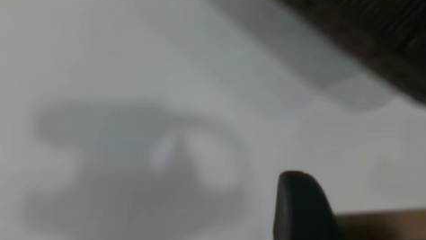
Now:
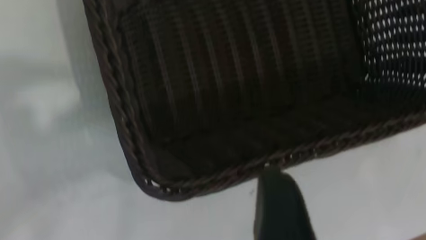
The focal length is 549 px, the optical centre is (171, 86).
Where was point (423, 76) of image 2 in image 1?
out of view
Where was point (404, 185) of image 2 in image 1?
out of view
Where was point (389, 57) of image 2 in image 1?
out of view
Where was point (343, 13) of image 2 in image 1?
out of view
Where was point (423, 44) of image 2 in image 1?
out of view
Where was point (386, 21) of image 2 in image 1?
out of view
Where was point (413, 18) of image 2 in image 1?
out of view
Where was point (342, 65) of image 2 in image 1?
out of view
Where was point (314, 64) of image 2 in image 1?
out of view
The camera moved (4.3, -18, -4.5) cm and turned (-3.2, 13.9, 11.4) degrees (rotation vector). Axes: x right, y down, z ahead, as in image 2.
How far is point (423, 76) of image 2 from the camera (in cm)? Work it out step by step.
In image 1: out of view, so can't triangulate
Estimated depth ≈ 47.4 cm
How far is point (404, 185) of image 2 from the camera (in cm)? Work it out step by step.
In image 1: out of view, so can't triangulate
Estimated depth ≈ 57.4 cm
